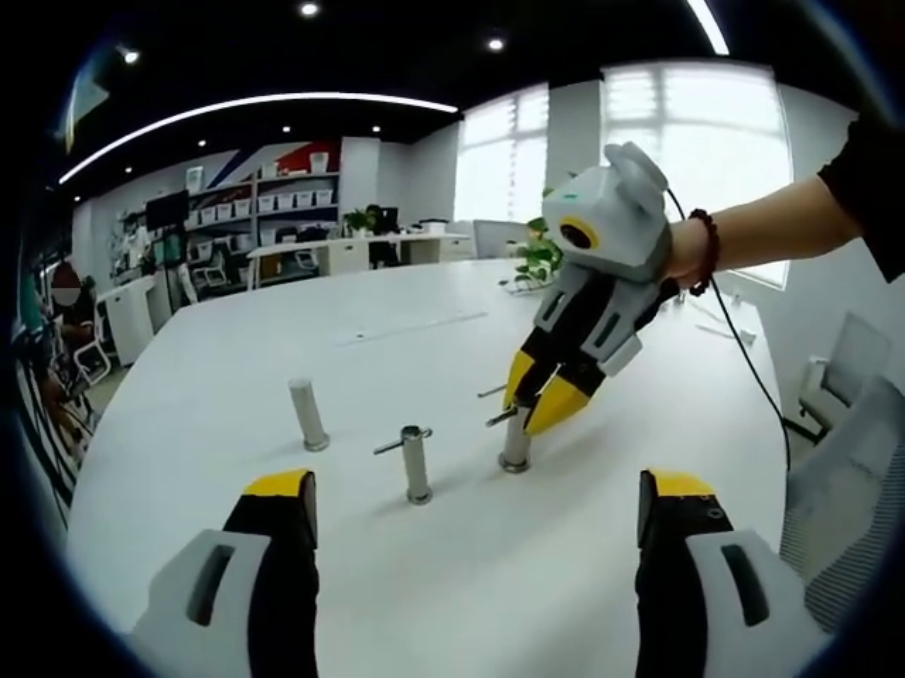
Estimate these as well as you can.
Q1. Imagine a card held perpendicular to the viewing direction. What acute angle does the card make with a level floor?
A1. 67°

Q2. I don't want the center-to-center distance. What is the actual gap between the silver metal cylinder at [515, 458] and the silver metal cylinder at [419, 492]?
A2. 6.2 centimeters

